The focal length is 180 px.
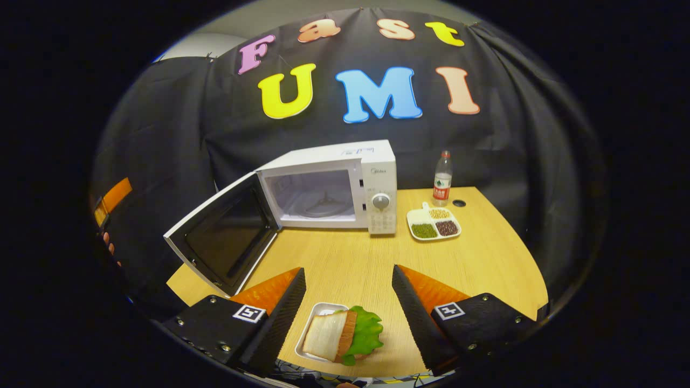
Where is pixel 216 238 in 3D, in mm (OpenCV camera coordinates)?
(-290, 103, 292)

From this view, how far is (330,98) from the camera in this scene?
64.6cm

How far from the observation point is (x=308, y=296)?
0.32 metres

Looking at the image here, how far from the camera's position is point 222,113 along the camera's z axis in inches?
26.98

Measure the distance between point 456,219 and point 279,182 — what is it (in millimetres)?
623

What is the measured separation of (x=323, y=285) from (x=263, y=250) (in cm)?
22.5

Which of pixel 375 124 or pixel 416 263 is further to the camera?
pixel 375 124

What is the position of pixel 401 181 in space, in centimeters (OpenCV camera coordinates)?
(25.2, -8.6, 77.1)

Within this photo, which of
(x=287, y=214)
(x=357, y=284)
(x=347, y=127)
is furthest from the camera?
(x=347, y=127)

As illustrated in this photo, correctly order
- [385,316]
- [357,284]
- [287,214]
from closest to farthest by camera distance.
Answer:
[385,316] < [357,284] < [287,214]

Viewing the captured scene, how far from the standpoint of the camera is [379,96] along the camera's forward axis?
612 mm

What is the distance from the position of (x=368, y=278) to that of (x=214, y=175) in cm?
106.0

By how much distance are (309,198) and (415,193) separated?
459 millimetres

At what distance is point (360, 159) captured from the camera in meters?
0.40

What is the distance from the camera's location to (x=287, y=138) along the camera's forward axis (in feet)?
2.48

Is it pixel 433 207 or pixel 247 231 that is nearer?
pixel 247 231

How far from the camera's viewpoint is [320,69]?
0.58m

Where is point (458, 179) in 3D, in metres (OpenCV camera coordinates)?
(0.532, -0.098, 0.702)

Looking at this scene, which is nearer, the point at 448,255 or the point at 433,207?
the point at 448,255

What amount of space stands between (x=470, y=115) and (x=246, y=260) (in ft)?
3.44

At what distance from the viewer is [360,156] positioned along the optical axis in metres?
0.42

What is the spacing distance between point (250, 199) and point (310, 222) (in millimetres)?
204

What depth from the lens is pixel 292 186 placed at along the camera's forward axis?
66.2 centimetres
